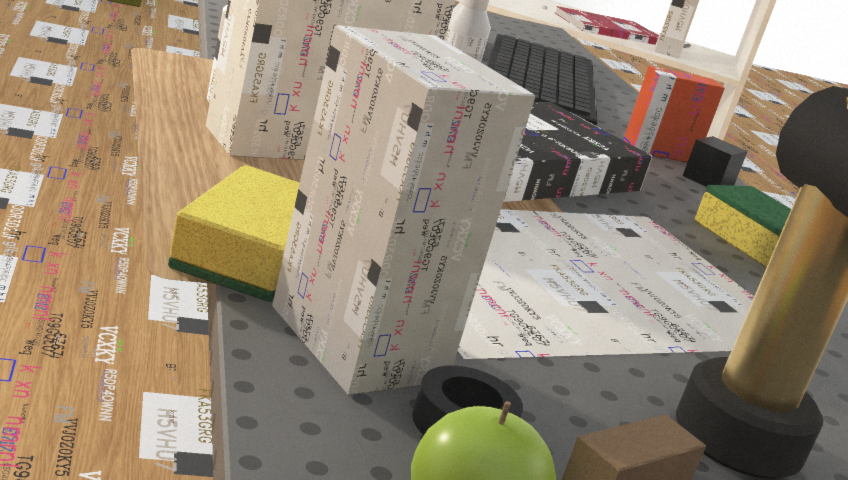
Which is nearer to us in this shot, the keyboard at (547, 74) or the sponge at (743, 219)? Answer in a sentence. Of the keyboard at (547, 74) and the sponge at (743, 219), the camera is closer to the sponge.
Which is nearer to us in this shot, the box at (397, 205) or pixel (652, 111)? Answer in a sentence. Of the box at (397, 205) and pixel (652, 111), the camera is closer to the box at (397, 205).
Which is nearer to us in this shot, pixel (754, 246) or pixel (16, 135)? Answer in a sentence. Of pixel (754, 246) and pixel (16, 135), the camera is closer to pixel (754, 246).
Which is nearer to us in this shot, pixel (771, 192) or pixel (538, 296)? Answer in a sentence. Of pixel (771, 192) and pixel (538, 296), the camera is closer to pixel (538, 296).
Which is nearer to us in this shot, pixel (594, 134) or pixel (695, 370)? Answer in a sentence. Of pixel (594, 134) and pixel (695, 370), the camera is closer to pixel (695, 370).
